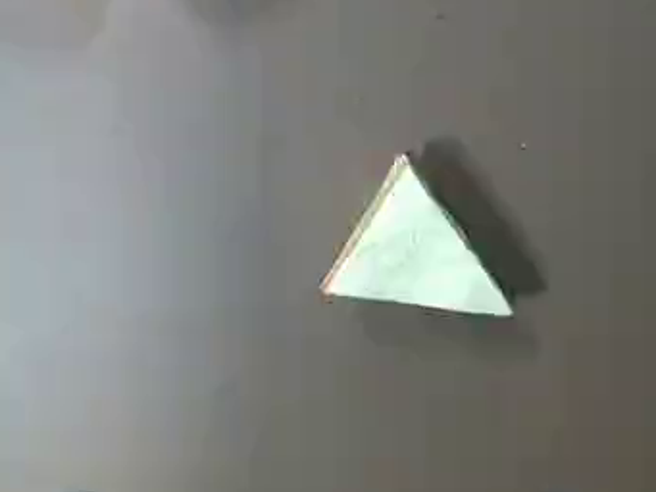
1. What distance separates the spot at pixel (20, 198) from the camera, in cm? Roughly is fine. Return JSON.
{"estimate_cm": 62}
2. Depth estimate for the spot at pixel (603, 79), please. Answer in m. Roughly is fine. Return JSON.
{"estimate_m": 0.57}
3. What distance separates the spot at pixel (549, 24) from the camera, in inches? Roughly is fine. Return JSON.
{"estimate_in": 22}
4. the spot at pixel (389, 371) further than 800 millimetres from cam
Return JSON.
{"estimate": false}
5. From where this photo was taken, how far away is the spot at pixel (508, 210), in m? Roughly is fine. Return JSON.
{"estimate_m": 0.59}
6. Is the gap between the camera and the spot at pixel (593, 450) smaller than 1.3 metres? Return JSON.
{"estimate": true}
